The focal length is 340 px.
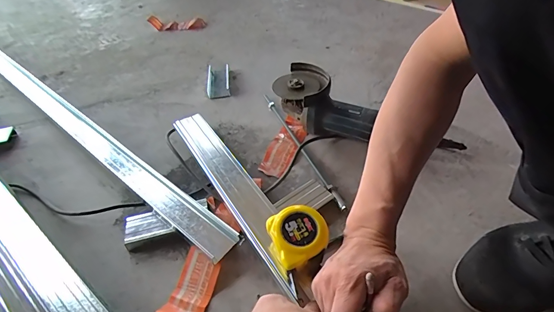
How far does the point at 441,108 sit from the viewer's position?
39.8 centimetres

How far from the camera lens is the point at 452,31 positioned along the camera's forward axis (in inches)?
15.19

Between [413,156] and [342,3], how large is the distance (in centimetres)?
86.2

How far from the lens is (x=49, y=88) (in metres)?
0.762

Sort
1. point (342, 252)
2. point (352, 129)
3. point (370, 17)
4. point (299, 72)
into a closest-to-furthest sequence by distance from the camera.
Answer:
point (342, 252) < point (352, 129) < point (299, 72) < point (370, 17)

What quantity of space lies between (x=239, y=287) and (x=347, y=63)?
0.584m

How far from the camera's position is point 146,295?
43.7 centimetres

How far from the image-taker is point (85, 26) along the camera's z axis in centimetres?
105.5

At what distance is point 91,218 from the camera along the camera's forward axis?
51.9 cm

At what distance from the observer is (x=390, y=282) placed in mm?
322

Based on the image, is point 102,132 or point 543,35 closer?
point 543,35

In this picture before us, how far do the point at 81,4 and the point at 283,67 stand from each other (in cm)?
83.5

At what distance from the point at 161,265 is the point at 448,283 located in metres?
0.371

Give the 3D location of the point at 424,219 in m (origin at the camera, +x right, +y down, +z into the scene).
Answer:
(0.213, 0.091, 0.493)

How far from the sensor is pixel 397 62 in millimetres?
780

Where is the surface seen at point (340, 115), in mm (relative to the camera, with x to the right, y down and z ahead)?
(110, -70, 588)

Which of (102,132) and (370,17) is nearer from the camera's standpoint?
(102,132)

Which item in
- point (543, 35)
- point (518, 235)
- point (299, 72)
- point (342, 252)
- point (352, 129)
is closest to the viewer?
point (543, 35)

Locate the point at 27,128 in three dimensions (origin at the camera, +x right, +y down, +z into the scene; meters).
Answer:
(-0.512, -0.057, 0.693)

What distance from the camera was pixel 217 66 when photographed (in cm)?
83.3

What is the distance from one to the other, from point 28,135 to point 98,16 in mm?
584

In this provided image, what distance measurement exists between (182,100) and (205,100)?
5.4 centimetres

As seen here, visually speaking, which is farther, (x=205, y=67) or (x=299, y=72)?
(x=205, y=67)
